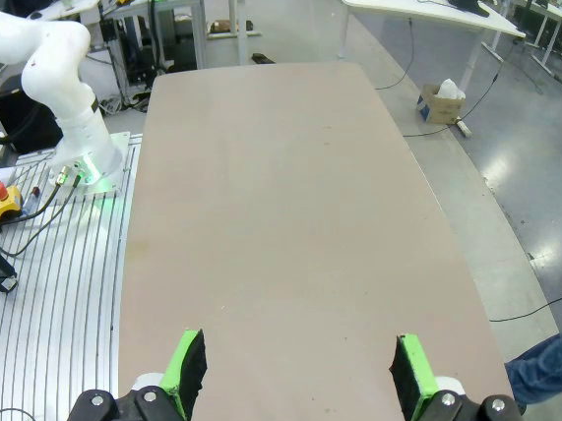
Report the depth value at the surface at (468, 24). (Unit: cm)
The depth is 150.5 cm.

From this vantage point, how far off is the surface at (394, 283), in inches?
The camera is 21.9 in from the surface at (394, 283).

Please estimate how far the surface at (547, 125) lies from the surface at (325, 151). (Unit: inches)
I get 118.2 in.

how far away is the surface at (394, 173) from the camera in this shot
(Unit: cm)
The depth is 71.6 cm.

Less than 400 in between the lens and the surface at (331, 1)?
Yes.

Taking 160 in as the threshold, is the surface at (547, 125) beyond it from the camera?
No.

